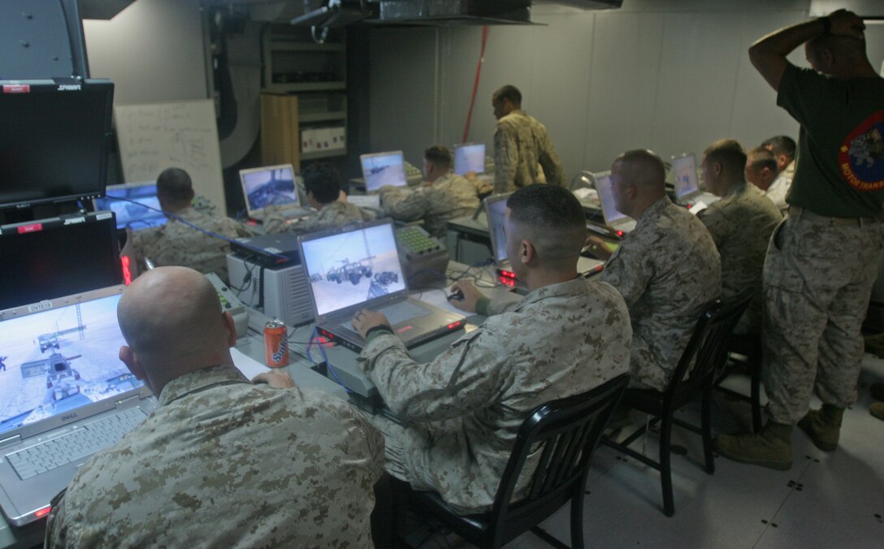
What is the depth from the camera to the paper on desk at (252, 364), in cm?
192.7
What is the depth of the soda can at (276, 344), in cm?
196.7
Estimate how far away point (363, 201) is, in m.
4.809
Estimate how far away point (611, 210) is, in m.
3.836
